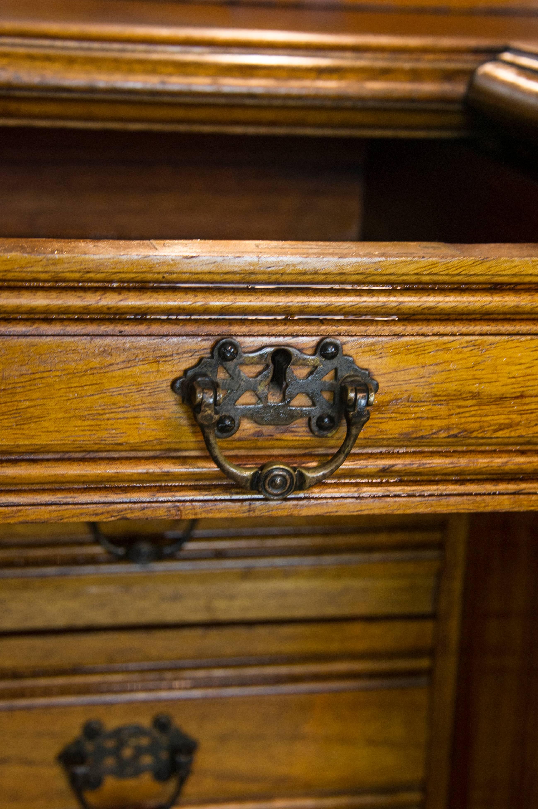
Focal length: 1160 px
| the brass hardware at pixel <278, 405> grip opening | 8.8cm. |
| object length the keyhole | 2.5cm. |
